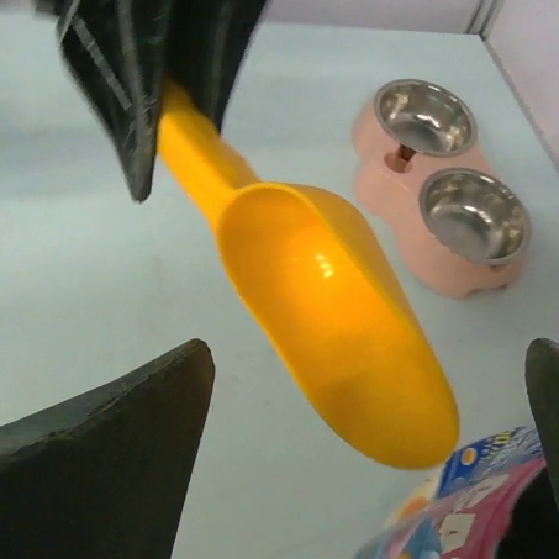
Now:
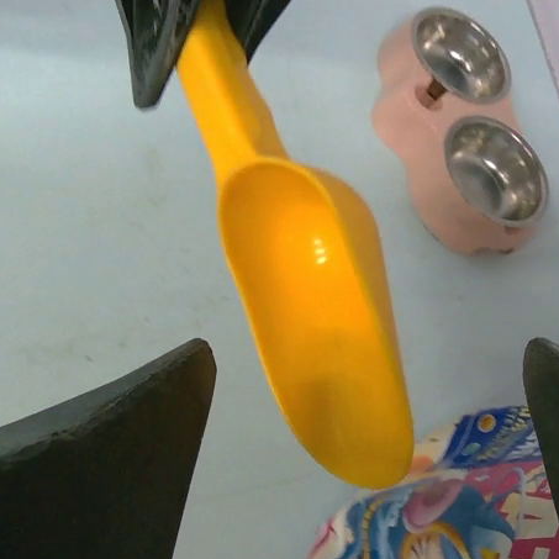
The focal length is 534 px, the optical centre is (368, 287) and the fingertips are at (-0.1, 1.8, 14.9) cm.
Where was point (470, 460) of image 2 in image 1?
[449, 494]
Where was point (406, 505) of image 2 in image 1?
[387, 544]
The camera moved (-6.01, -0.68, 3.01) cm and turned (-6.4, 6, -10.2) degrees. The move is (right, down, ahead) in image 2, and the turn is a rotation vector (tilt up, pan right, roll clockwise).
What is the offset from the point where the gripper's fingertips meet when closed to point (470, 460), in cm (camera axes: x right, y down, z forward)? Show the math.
In image 1: (449, 494)
Lens distortion: small
Corrected for the turn = (449, 494) rotated by (6.4, -6, 10.2) degrees = (360, 433)
Disparity in x = 360 − 470 = -110 px
Pixels from centre = 360 − 368 = -8 px
Depth = (focal length × move right − pixels from centre × move ahead) ÷ disparity = (534 × (-6.01) − (-8) × 3.01) ÷ (-110) = (-3209.34 − (-24.08)) ÷ (-110) = -3185.26 ÷ (-110) = 29.0 cm
Right of the camera = (x − centre x) × depth ÷ focal length = (470 − 368) × 29.0 ÷ 534 = 5.5 cm
Down from the camera = (y − centre y) × depth ÷ focal length = (460 − 287) × 29.0 ÷ 534 = 9.4 cm
From the fingertips = (right, down, depth) − fingertips = (5.5, 9.4, 29.0) − (-0.1, 1.8, 14.9) = (5.6, 7.6, 14.1) cm
Is that point where the fingertips would close? no
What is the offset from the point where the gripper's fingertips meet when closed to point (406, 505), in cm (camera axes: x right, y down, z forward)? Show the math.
In image 1: (387, 544)
Lens distortion: small
Corrected for the turn = (387, 544) rotated by (6.4, -6, 10.2) degrees = (293, 470)
Disparity in x = 293 − 406 = -113 px
Pixels from centre = 293 − 368 = -75 px
Depth = (focal length × move right − pixels from centre × move ahead) ÷ disparity = (534 × (-6.01) − (-75) × 3.01) ÷ (-113) = (-3209.34 − (-225.75)) ÷ (-113) = -2983.59 ÷ (-113) = 26.4 cm
Right of the camera = (x − centre x) × depth ÷ focal length = (406 − 368) × 26.4 ÷ 534 = 1.9 cm
Down from the camera = (y − centre y) × depth ÷ focal length = (505 − 287) × 26.4 ÷ 534 = 10.8 cm
From the fingertips = (right, down, depth) − fingertips = (1.9, 10.8, 26.4) − (-0.1, 1.8, 14.9) = (2.0, 9.0, 11.5) cm
Is that point where the fingertips would close? no
